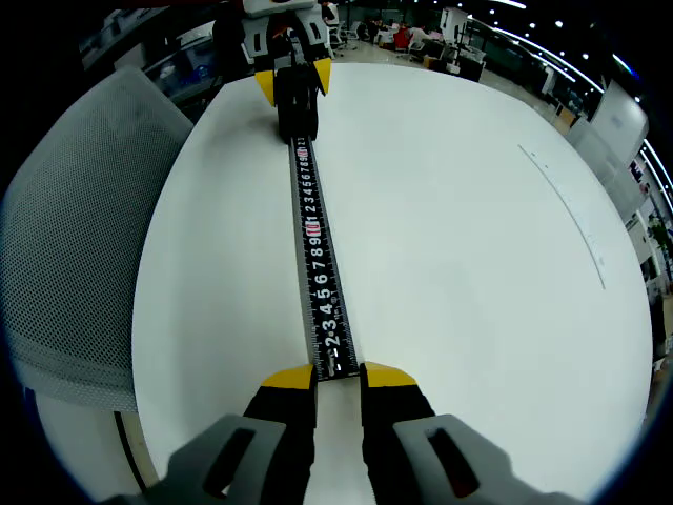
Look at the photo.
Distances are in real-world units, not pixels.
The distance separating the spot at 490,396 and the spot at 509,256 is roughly 5 in.
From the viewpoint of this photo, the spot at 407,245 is 7 in away.
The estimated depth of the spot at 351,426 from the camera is 4 in.
